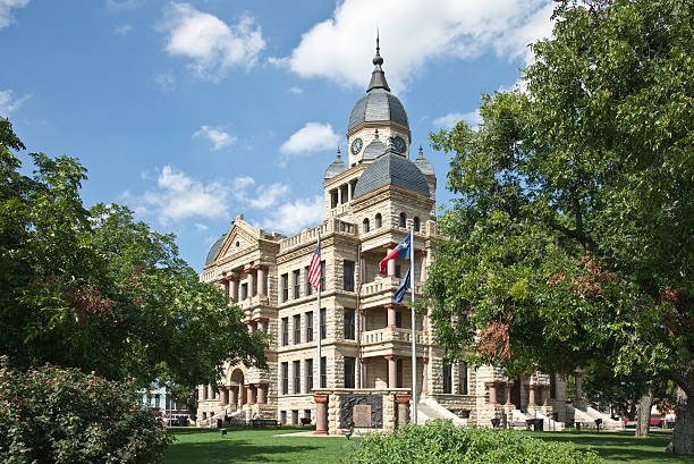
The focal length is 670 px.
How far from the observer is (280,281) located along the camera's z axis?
157ft

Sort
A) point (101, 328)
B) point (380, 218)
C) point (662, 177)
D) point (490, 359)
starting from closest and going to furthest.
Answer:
1. point (662, 177)
2. point (101, 328)
3. point (490, 359)
4. point (380, 218)

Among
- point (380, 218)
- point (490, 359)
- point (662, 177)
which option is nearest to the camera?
point (662, 177)

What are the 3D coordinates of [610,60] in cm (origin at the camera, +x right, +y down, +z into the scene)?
(681, -443, 1736)

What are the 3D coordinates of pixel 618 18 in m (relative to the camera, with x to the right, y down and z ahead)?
(7.17, -5.63, 17.73)

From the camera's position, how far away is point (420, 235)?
139ft

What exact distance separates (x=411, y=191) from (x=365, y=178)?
3.64 metres

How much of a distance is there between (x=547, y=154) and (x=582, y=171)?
132cm

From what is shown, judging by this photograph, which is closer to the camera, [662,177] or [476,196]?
[662,177]

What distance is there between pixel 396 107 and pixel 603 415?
98.0 ft

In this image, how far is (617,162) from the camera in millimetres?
18828

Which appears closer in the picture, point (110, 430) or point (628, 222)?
point (110, 430)

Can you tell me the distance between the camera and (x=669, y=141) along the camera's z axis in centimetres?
1717

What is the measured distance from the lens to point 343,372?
41.7 meters

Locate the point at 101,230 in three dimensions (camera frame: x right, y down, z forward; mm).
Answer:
(-13374, -62, 36594)

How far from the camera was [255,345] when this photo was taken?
105ft

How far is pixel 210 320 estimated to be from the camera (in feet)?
78.6

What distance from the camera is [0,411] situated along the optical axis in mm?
10859

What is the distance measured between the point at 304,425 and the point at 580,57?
87.6ft

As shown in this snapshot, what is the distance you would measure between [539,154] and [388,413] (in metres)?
12.5

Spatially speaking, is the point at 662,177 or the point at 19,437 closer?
the point at 19,437

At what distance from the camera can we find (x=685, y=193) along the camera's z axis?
16.8 meters

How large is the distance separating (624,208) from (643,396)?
23475mm
